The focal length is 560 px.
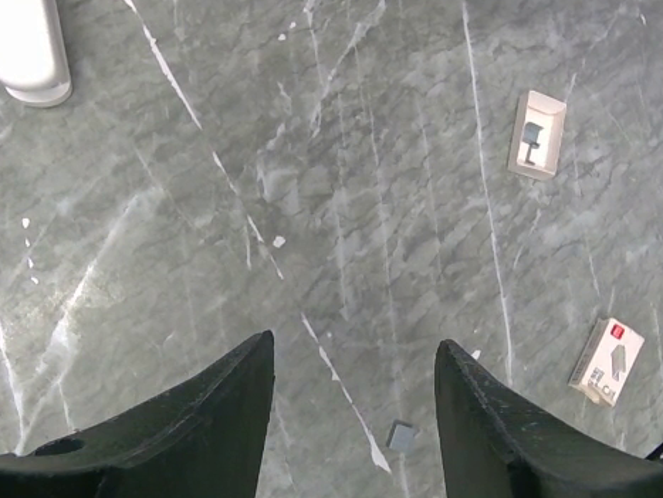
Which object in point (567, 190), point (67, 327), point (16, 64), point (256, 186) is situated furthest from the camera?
point (567, 190)

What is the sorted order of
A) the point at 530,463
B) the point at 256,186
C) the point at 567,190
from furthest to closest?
the point at 567,190 → the point at 256,186 → the point at 530,463

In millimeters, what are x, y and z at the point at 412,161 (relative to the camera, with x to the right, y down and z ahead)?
(51, -55, 350)

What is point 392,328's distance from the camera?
1.094 ft

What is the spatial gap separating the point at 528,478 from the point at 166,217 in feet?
0.91

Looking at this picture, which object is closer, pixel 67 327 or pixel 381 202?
pixel 67 327

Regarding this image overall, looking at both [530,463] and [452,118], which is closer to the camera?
[530,463]

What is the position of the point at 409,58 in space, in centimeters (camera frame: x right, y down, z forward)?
(5.0, -12.1, 35.8)

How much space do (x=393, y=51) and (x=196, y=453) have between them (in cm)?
31.7

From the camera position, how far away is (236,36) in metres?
0.33

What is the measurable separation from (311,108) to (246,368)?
244 mm

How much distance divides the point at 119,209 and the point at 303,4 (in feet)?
0.53

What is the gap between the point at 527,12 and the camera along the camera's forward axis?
1.263ft

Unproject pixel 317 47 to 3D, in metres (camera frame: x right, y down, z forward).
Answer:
(-0.008, -0.121, 0.343)

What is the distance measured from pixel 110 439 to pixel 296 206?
0.25m

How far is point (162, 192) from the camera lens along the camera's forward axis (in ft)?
1.02

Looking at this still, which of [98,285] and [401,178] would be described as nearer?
[98,285]

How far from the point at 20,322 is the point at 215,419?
232 millimetres

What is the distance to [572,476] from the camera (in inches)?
2.29

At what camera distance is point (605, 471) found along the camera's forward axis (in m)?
0.06

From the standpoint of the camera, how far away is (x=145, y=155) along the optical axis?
31.1 centimetres

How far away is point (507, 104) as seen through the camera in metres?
0.37

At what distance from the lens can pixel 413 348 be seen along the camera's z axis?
33.5 cm
